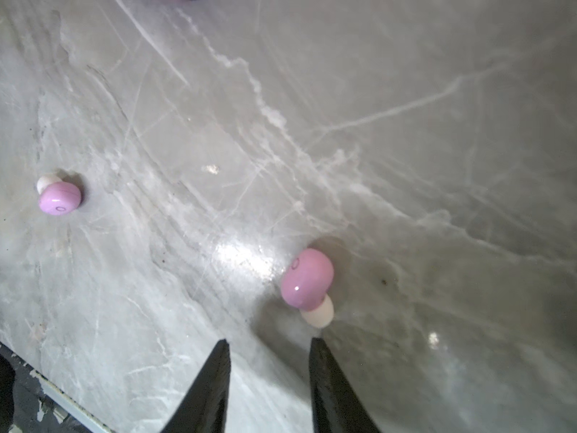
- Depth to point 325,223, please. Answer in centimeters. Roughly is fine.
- Point 325,223 sits about 9 centimetres away.
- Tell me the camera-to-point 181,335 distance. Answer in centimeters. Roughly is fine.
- Its depth is about 12 centimetres.
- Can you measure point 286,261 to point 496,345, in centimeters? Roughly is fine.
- They're about 7 centimetres apart.
